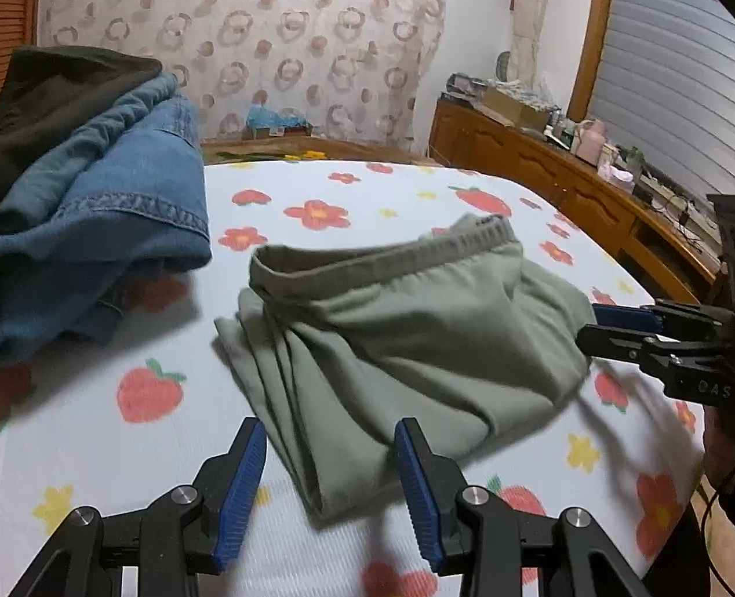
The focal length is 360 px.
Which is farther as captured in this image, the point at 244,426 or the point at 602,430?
the point at 602,430

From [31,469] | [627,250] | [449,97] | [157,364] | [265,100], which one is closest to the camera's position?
[31,469]

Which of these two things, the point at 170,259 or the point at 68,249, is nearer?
the point at 68,249

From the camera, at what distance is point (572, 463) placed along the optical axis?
0.503 feet

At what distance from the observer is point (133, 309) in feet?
0.572

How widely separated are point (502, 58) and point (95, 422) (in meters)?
2.620

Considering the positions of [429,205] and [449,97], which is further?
[449,97]

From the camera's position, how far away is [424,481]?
8.3 centimetres

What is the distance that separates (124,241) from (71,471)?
10.4 cm

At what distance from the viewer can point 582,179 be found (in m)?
1.276

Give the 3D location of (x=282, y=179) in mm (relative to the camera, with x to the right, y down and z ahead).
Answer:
(-84, -123, 348)

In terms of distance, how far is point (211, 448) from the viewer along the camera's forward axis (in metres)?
0.126

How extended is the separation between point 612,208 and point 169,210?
1.519 meters

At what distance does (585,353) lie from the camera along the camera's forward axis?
18.7 centimetres

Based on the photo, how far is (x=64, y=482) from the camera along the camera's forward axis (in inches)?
3.64

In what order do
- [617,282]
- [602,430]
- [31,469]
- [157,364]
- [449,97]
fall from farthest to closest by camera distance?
1. [449,97]
2. [617,282]
3. [602,430]
4. [157,364]
5. [31,469]

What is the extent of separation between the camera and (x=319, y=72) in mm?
1730

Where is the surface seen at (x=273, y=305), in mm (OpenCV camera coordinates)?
(-44, 3, 166)

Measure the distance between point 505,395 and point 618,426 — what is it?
103 mm

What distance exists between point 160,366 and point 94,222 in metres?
0.076

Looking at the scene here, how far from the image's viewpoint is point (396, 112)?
2.004 metres

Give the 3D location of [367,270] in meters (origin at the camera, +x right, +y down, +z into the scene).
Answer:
(0.000, -0.013, 0.167)

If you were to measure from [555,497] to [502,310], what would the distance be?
9.5 centimetres
